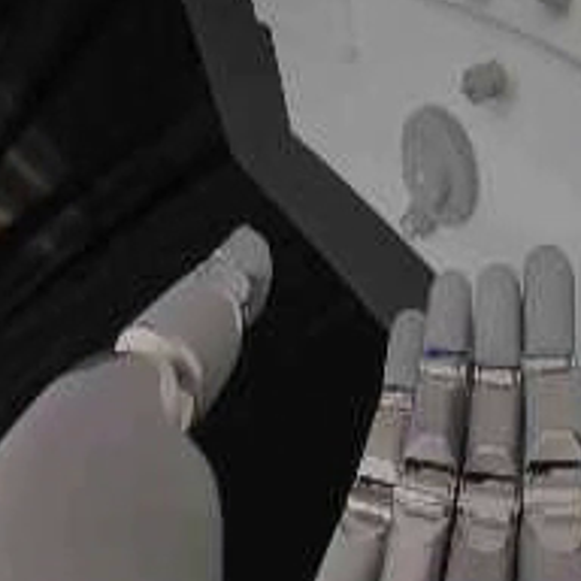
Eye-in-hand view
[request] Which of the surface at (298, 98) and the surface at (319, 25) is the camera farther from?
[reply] I think the surface at (298, 98).
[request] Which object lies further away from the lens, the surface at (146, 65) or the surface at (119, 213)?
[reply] It's the surface at (119, 213).
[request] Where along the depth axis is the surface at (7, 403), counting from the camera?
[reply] Roughly 106.0 cm from the viewpoint.
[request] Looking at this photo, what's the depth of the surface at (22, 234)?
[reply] That's 114.3 cm.
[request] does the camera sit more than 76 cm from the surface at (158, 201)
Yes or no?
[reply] yes
